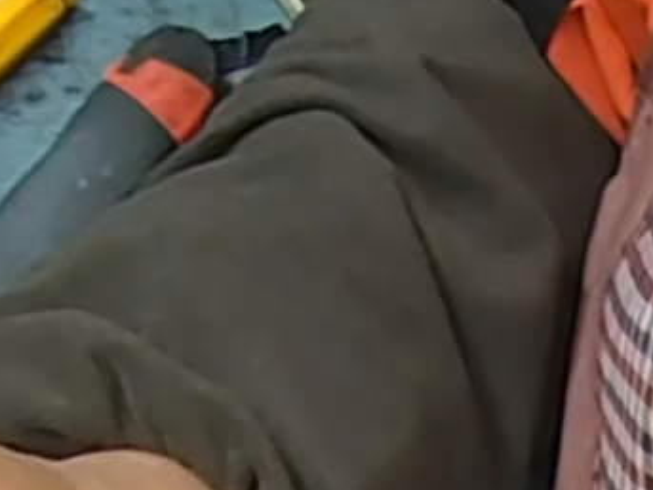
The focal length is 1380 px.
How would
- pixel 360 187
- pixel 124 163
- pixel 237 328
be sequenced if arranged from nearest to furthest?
pixel 237 328 < pixel 360 187 < pixel 124 163

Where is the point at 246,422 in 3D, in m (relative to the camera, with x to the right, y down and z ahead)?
(-0.012, 0.027, 0.211)

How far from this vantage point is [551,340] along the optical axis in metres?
0.285

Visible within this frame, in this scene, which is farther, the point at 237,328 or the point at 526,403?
the point at 526,403

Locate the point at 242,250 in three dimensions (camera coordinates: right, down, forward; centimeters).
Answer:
(-1.5, 0.1, 25.1)

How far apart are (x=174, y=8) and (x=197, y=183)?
0.227 metres

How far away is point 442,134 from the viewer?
0.968 ft

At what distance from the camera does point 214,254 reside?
9.78 inches

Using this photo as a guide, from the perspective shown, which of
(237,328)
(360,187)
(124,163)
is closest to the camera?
(237,328)

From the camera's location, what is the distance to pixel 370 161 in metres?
0.284

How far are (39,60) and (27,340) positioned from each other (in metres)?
0.273

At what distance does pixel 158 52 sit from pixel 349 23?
0.138m

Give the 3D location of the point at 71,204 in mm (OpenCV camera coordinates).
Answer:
(-77, -12, 413)

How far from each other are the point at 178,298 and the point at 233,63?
0.248 meters

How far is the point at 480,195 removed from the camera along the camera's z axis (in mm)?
292

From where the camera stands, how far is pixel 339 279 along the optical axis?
25.2cm

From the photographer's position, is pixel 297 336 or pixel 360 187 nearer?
pixel 297 336

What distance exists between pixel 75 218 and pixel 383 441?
205 millimetres

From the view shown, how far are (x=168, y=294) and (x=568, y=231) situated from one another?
113mm

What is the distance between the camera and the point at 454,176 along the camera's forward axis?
29.2 centimetres

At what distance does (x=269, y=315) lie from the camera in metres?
0.239

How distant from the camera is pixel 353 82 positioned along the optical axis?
30.9cm
